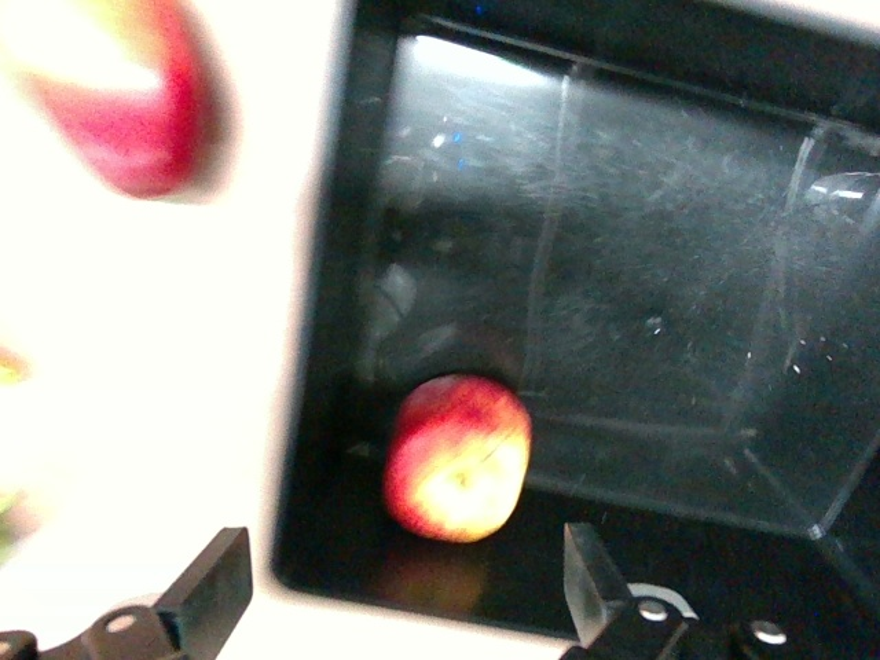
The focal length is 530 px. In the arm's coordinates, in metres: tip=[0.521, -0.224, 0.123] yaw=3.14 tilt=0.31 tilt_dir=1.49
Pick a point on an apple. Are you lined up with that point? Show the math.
Apple: pixel (457, 457)
Where the gripper would land: (426, 394)
Gap right in the picture ~ 0.014 m
Gap up in the picture ~ -0.017 m
Picture right, in the arm's axes = (cos(yaw), sin(yaw)) = (cos(3.14), sin(3.14)) = (-1.000, 0.002)
Picture up, in the arm's axes = (-sin(yaw), cos(yaw)) = (-0.002, -1.000)
Move = gap right * picture right + gap up * picture up = 0.014 * (-1.000, 0.002) + (-0.017) * (-0.002, -1.000) = (-0.014, 0.017) m
Target = tip + move = (0.521, -0.224) + (-0.014, 0.017) = (0.507, -0.207) m
Distance to move = sqrt((-0.014)**2 + 0.017**2) = 0.022 m
Lined up (within 0.02 m)? 0.022 >= 0.02, so no
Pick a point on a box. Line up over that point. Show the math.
Box: pixel (659, 275)
Where the gripper would land: (426, 394)
Gap right in the picture ~ 0.116 m
Gap up in the picture ~ 0.043 m
Picture right, in the arm's axes = (cos(yaw), sin(yaw)) = (cos(3.14), sin(3.14)) = (-1.000, 0.002)
Picture up, in the arm's axes = (-sin(yaw), cos(yaw)) = (-0.002, -1.000)
Move = gap right * picture right + gap up * picture up = 0.116 * (-1.000, 0.002) + 0.043 * (-0.002, -1.000) = (-0.116, -0.043) m
Target = tip + move = (0.521, -0.224) + (-0.116, -0.043) = (0.405, -0.267) m
Distance to move = sqrt((-0.116)**2 + (-0.043)**2) = 0.124 m
Already lined up (within 0.02 m)? 0.124 >= 0.02, so no
